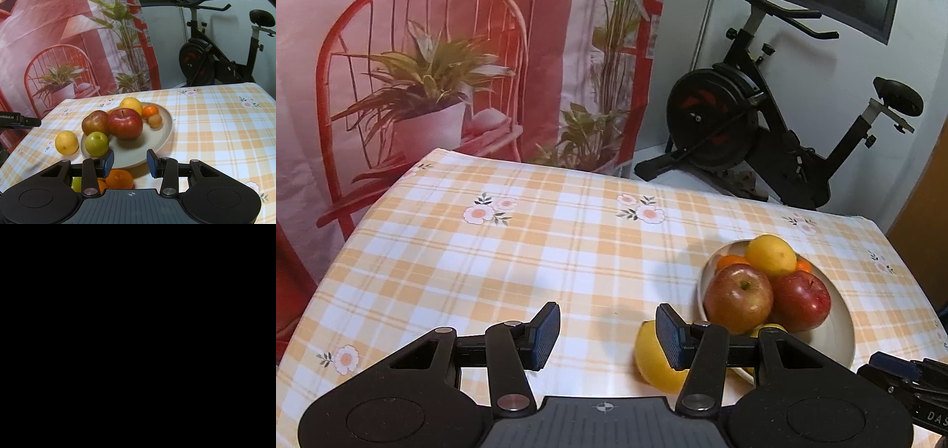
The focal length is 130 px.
Input: From the camera, how far is the darker red-green apple @ (95,123)?
A) 1.154 m
B) 0.258 m
C) 0.545 m
Output: B) 0.258 m
Input: How far back from the red apple @ (126,123) is the small brown fruit @ (155,121) along the optical axis?
A) 0.101 m
B) 0.036 m
C) 0.060 m
Output: B) 0.036 m
Input: If I drew a straight line from the green apple @ (96,144) to the small brown fruit @ (155,121), how long would it be?
A) 0.193 m
B) 0.122 m
Output: B) 0.122 m
